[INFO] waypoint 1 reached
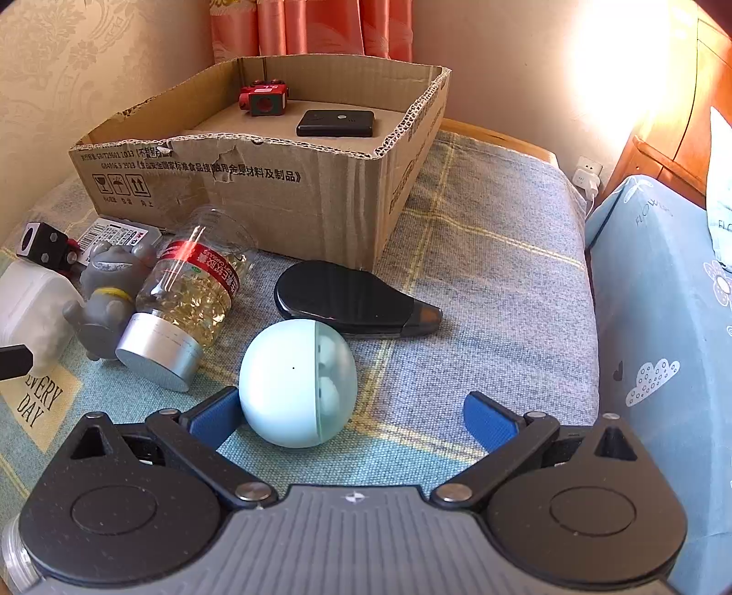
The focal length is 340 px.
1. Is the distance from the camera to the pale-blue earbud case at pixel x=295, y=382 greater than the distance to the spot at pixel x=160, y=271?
No
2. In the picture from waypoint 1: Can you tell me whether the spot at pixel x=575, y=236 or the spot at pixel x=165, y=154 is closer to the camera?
spot at pixel x=165, y=154
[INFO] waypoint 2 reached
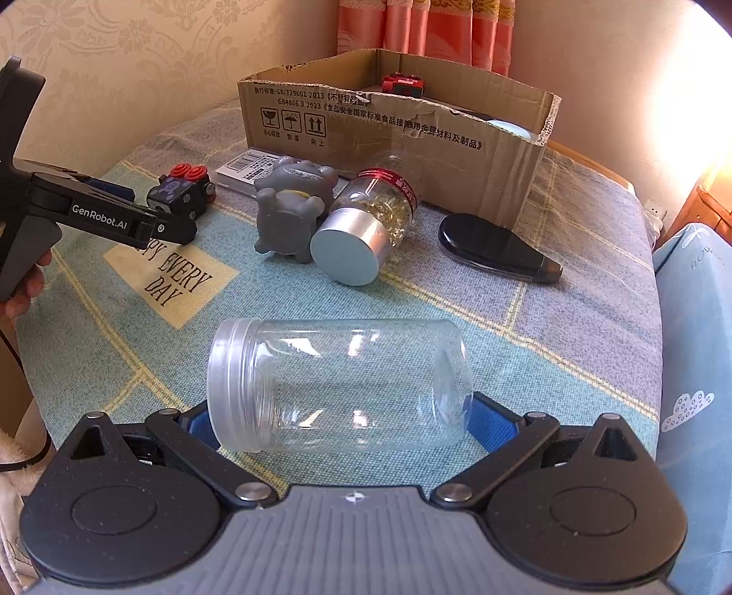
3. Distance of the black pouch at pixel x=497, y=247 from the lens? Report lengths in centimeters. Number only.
20.1
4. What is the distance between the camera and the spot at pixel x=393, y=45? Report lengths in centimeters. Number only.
44.7
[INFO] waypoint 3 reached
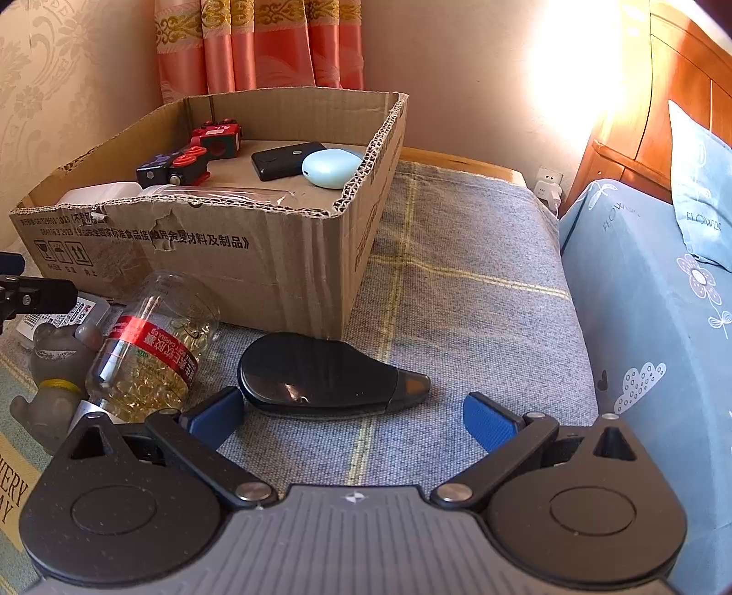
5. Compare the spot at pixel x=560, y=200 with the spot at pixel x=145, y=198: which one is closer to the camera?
spot at pixel x=145, y=198
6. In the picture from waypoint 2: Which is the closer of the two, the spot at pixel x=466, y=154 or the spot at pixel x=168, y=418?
spot at pixel x=168, y=418
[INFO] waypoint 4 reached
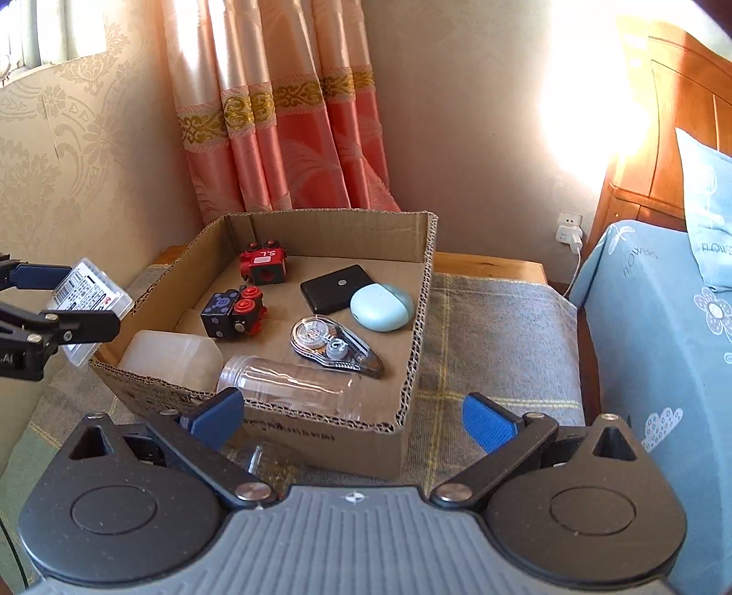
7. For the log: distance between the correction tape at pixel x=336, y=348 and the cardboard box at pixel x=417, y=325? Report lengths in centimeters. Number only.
7.5
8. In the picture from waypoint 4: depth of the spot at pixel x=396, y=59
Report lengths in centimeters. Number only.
73.8
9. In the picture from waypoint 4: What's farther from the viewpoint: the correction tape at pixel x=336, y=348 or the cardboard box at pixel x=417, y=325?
correction tape
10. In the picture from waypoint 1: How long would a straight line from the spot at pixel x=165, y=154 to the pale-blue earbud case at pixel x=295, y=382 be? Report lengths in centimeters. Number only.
14.6
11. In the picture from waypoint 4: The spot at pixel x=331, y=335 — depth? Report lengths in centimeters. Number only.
27.0
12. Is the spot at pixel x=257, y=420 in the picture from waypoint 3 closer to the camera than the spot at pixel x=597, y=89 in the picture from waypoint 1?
Yes
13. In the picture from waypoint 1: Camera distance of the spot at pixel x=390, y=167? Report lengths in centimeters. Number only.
14.7
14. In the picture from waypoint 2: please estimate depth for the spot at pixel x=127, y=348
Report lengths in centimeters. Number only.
16.4
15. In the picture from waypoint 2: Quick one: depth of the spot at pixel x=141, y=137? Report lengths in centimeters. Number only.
33.2
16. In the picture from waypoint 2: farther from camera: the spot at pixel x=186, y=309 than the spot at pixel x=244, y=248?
No
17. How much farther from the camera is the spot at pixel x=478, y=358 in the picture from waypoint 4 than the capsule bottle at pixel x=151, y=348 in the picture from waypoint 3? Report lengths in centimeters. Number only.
16.3
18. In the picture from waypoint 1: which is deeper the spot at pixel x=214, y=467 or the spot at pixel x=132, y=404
spot at pixel x=132, y=404
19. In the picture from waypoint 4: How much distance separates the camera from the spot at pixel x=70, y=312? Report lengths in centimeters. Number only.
12.7
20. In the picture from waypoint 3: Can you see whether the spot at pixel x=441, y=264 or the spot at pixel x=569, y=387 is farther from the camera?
spot at pixel x=441, y=264
